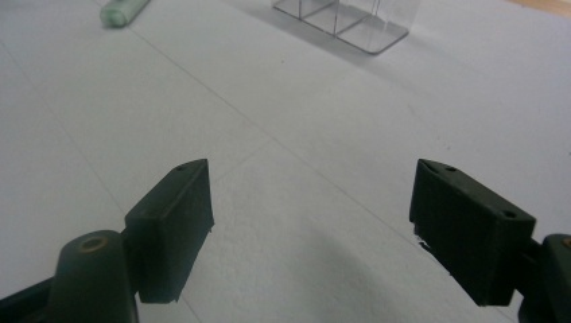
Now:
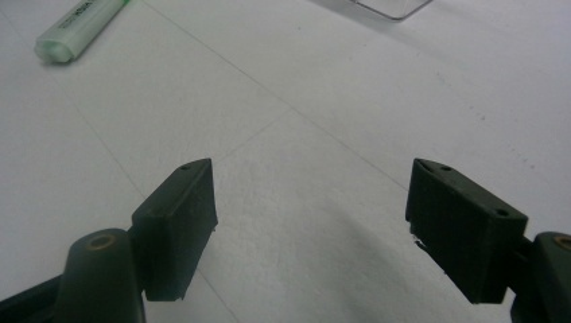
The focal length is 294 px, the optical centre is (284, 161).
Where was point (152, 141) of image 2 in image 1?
[141, 170]
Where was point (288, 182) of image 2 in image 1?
[267, 209]
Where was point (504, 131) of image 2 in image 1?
[467, 160]
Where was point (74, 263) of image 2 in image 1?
on the gripper
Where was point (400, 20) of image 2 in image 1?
[376, 55]
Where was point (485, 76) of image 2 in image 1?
[452, 108]
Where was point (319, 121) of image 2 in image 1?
[298, 151]
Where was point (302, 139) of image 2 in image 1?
[281, 168]
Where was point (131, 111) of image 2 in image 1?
[122, 140]
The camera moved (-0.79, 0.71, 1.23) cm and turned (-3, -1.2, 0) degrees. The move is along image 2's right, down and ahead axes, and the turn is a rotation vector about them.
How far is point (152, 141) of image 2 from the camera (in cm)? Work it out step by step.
Same point in image 1: (141, 170)
Lens distortion: small
Without the rotation = (141, 170) rotated by (3, 1.2, 0) degrees = (149, 155)
Parallax in y = 155 - 141 = 14 px
Pixels from centre = 155 - 161 = -6 px
Depth = (focal length * move down - pixels from centre * move ahead) / parallax = (294 * 0.71 - (-6) * 1.23) / 14 = (208.74 - (-7.38)) / 14 = 216.12 / 14 = 15.4 cm
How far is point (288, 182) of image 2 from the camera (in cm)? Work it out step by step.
Same point in image 1: (267, 209)
Lens distortion: small
Without the rotation = (267, 209) rotated by (3, 1.2, 0) degrees = (273, 193)
Parallax in x = 273 - 288 = -15 px
Pixels from centre = 273 - 284 = -11 px
Depth = (focal length * move right - pixels from centre * move ahead) / parallax = (294 * (-0.79) - (-11) * 1.23) / (-15) = (-232.26 - (-13.53)) / (-15) = -218.73 / (-15) = 14.6 cm
